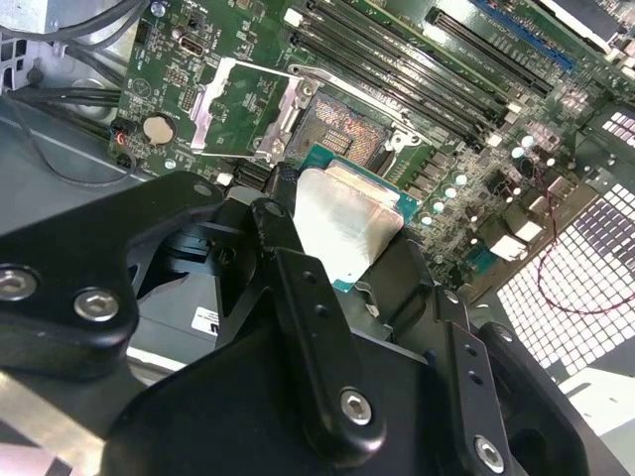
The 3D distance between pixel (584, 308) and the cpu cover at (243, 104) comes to 250 mm.
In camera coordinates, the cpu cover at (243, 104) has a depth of 263 mm.
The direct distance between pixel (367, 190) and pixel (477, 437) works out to 87 mm.
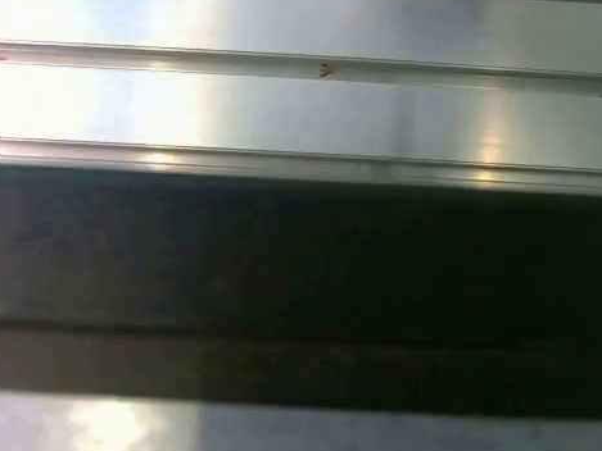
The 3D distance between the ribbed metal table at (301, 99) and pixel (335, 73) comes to 19 mm.
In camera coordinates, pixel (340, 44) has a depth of 206 mm.
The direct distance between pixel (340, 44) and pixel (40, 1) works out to 124 mm.
